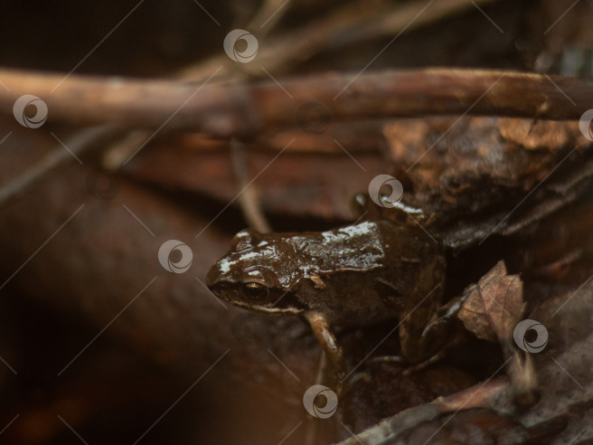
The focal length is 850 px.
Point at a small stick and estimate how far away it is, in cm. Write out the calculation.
Position in the image: (247, 190)
Edge pixels: (231, 138), (261, 232)
Size in the image = √((261 − 231)² + (232 − 138)²) = 99 px
Real size ≈ 2.1 cm
Distance = focal length × real size / size in the image = 850 × 2.1 / 99 = 18.0 cm
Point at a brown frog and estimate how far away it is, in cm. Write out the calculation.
Position in the image: (339, 281)
Edge pixels: (211, 269), (442, 290)
Size in the image = √((442 − 211)² + (290 − 269)²) = 232 px
Real size ≈ 4.5 cm
Distance = focal length × real size / size in the image = 850 × 4.5 / 232 = 16.5 cm
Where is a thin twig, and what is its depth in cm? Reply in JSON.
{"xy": [4, 194], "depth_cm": 20.4}
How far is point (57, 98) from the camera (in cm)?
20.0
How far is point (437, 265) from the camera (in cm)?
15.8
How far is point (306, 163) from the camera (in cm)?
18.9
